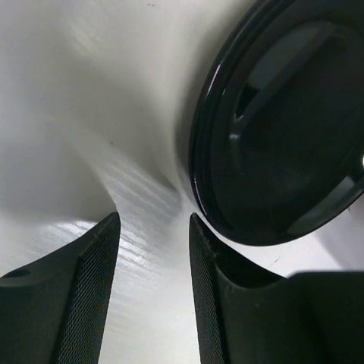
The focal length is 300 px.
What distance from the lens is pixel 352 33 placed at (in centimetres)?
13.4

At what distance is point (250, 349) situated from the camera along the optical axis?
5.0 cm

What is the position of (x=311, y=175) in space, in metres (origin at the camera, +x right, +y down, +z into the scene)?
(0.074, -0.004, 0.175)

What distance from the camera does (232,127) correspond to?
0.135 m

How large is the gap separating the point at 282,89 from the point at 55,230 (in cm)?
12.1

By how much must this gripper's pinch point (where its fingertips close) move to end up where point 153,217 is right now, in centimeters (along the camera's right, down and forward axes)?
(0.0, 0.1, 0.6)

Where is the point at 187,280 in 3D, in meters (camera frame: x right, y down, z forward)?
(0.003, 0.064, 0.193)

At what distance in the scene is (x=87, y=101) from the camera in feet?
0.368

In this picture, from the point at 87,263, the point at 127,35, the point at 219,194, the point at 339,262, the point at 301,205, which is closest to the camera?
the point at 87,263

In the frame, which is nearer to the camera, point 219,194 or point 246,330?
point 246,330

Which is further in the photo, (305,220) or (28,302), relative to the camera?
(305,220)

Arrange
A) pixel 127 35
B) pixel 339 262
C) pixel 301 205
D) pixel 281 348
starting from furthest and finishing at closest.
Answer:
pixel 339 262 > pixel 301 205 > pixel 127 35 > pixel 281 348

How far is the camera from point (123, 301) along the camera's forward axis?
17.7cm

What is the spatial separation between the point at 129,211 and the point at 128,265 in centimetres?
3.6

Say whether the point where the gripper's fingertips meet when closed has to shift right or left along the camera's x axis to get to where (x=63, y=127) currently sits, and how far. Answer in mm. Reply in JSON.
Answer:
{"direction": "left", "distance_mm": 31}

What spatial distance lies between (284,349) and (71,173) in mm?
107

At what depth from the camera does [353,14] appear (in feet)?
0.420

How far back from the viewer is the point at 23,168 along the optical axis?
114 mm

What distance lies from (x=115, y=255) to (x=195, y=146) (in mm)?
61

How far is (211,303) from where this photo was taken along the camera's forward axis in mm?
67

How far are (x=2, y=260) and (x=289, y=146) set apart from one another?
149mm

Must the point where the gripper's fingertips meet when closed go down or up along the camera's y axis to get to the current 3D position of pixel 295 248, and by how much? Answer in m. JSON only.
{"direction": "down", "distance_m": 0.033}

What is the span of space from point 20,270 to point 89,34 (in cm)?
8.0

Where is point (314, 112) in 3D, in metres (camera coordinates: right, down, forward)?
(0.066, -0.035, 0.152)

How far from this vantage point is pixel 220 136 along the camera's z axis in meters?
0.134

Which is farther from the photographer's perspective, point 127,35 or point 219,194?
point 219,194

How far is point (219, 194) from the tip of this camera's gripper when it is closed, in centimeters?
3.6
